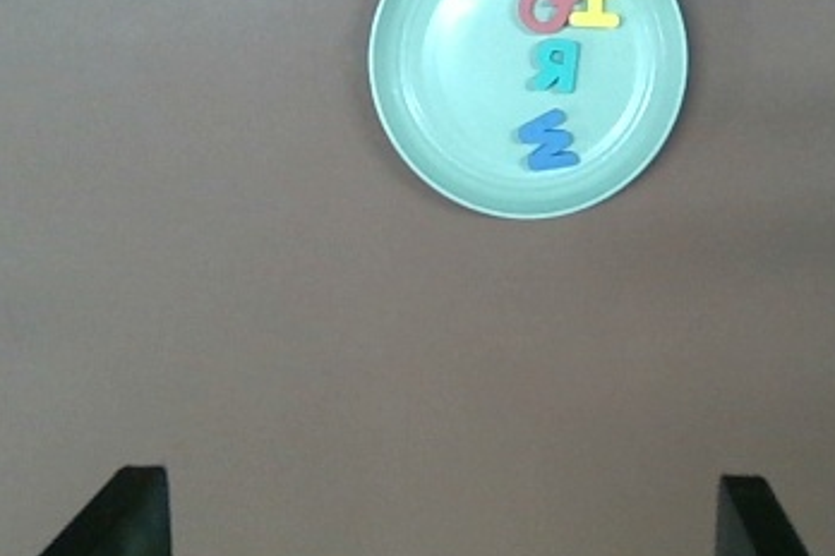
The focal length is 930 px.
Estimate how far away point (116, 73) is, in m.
0.61
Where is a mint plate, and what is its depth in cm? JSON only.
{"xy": [449, 101], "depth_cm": 60.7}
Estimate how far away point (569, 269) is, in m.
0.63
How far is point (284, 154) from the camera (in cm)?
62.1
